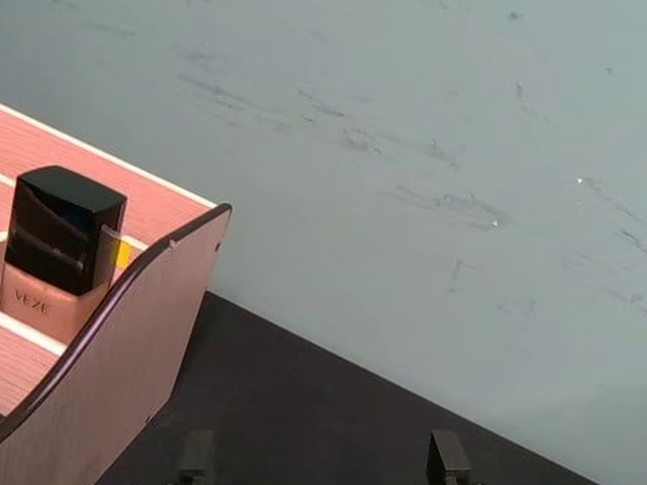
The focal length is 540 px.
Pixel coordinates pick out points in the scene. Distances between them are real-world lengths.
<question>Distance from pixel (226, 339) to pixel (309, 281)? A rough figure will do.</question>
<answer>90 millimetres</answer>
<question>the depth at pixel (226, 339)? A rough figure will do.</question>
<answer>414 millimetres</answer>
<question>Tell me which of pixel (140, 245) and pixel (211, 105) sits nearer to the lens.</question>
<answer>pixel (140, 245)</answer>
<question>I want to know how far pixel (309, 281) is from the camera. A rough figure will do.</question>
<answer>460 millimetres</answer>
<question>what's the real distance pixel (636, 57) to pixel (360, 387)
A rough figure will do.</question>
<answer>296 millimetres</answer>
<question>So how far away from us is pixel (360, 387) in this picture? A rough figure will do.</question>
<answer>423 millimetres</answer>
